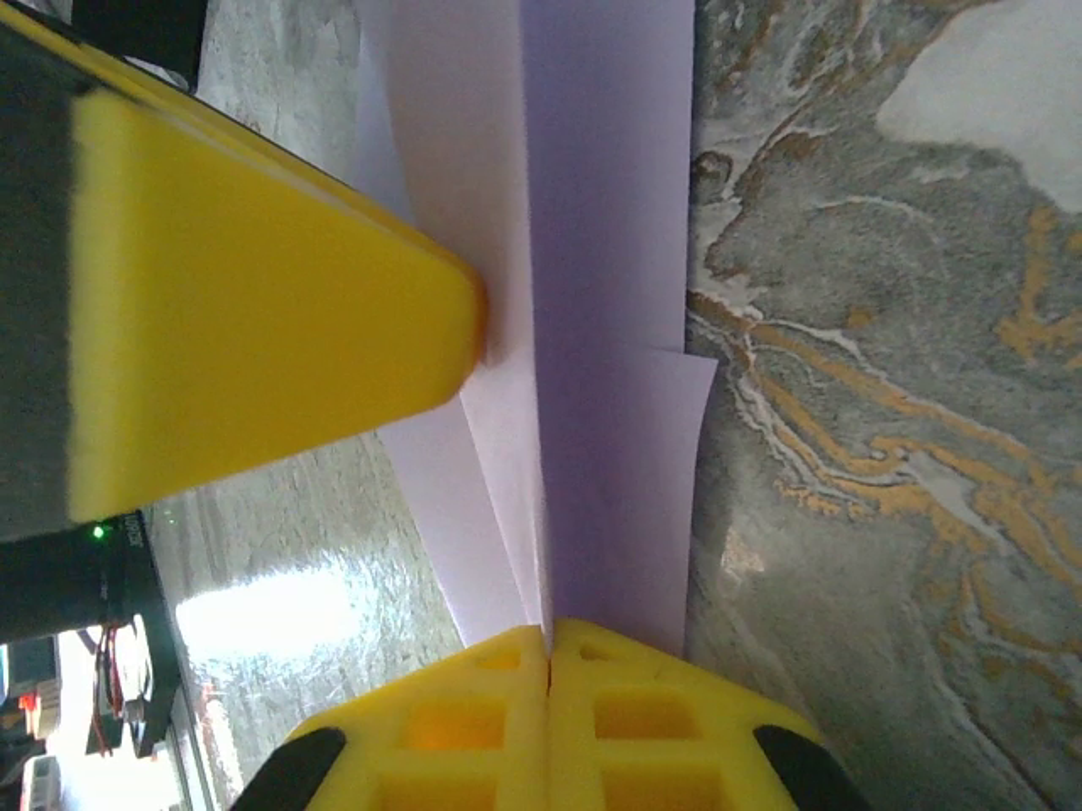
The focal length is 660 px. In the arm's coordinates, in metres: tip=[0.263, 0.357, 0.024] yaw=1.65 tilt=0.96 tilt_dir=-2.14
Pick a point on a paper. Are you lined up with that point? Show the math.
Paper: pixel (528, 125)
Spot straight below the gripper: (588, 645)
Offset right in the picture: about -0.006 m
Offset up in the picture: about 0.081 m
Picture right, in the arm's axes = (cos(yaw), sin(yaw)) = (cos(1.65), sin(1.65)) = (-0.079, 0.997)
Picture up, in the arm's axes = (-sin(yaw), cos(yaw)) = (-0.997, -0.079)
Move = offset right * picture right + offset up * picture up = -0.006 * (-0.079, 0.997) + 0.081 * (-0.997, -0.079) = (-0.080, -0.012) m
Target = tip + move = (0.263, 0.357) + (-0.080, -0.012) = (0.183, 0.345) m
Length of the move = sqrt((-0.080)^2 + (-0.012)^2) = 0.081 m
Lined up (within 0.02 m)? 0.081 >= 0.02, so no
